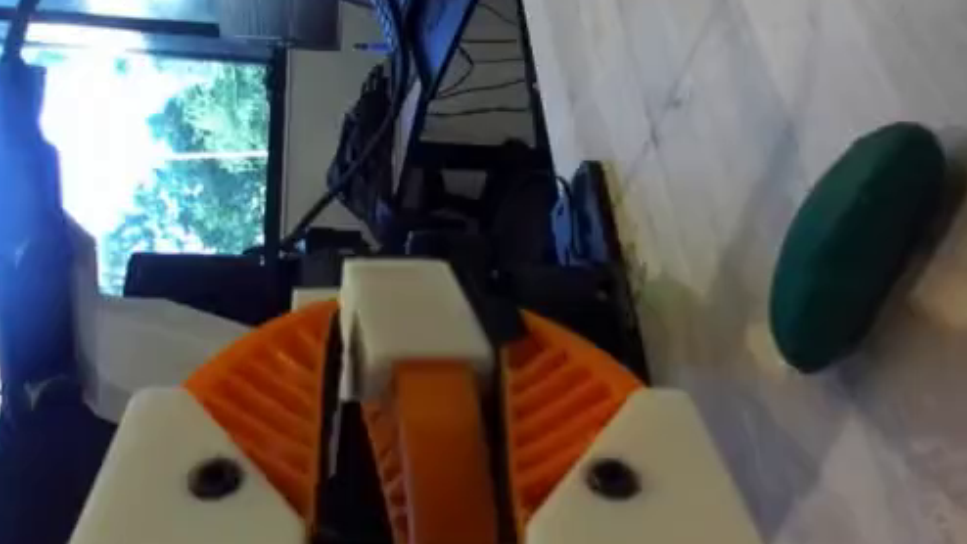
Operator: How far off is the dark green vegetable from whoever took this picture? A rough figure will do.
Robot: 218mm
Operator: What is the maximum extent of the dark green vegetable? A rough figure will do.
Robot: 82mm
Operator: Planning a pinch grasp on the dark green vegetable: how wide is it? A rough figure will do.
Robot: 37mm
